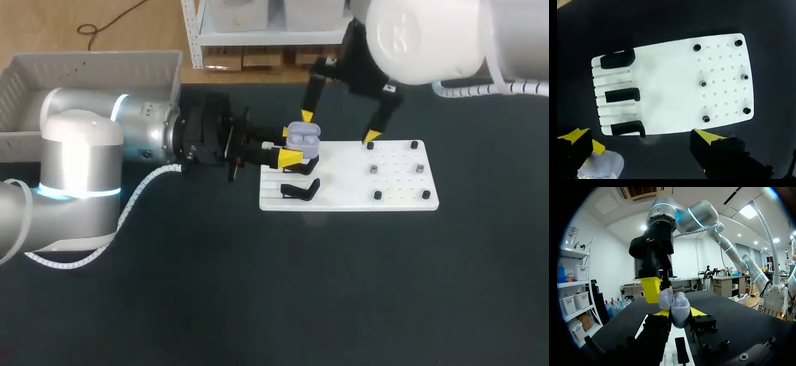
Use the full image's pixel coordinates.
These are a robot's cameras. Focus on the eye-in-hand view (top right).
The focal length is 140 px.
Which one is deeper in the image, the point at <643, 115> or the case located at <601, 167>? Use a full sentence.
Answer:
Of the case located at <601, 167> and the point at <643, 115>, the more remote from the camera is the point at <643, 115>.
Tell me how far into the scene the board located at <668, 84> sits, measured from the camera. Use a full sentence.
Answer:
From the lens, the board located at <668, 84> is about 22.8 centimetres away.
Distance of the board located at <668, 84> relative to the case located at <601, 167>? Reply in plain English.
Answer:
Straight-line distance, the case located at <601, 167> to the board located at <668, 84>: 16.5 centimetres.
